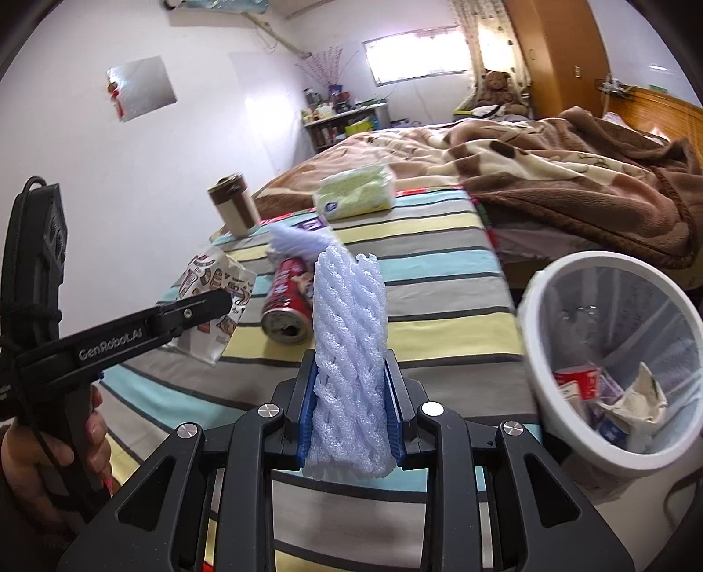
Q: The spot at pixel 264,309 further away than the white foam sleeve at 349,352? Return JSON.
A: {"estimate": true}
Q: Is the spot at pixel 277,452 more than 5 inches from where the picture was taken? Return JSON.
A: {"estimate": false}
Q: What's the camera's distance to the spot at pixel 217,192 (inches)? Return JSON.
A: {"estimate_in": 19.3}
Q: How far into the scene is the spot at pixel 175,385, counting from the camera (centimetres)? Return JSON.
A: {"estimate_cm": 25.8}
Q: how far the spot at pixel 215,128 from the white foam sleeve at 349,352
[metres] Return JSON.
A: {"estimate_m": 1.829}
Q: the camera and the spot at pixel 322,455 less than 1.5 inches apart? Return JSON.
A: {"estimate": false}
